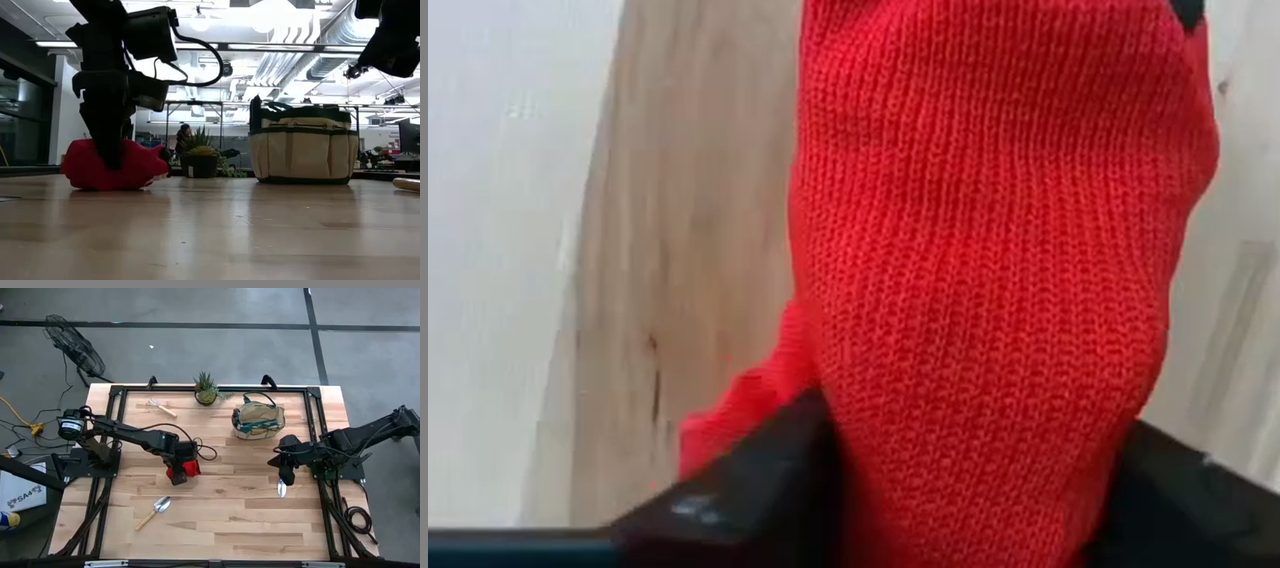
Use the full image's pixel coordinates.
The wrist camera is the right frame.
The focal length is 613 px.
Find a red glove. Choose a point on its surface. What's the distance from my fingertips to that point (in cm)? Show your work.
Where the fingertips would meet: pixel (943, 419), depth ~ 11.0 cm
Red glove: pixel (1006, 252), depth ~ 6.6 cm
Ahead = object depth - fingertip depth = 6.6 - 11.0 = -4.4 cm
Right of the fingertips ~ 0.3 cm
Down from the fingertips ~ -2.6 cm
Straight-line distance = sqrt(ahead**2 + right**2 + down**2) = sqrt((-4.4)**2 + 0.3**2 + (-2.6)**2) = 5.1 cm
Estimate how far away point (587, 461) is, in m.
0.122
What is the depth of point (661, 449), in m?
0.124
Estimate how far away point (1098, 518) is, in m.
0.080
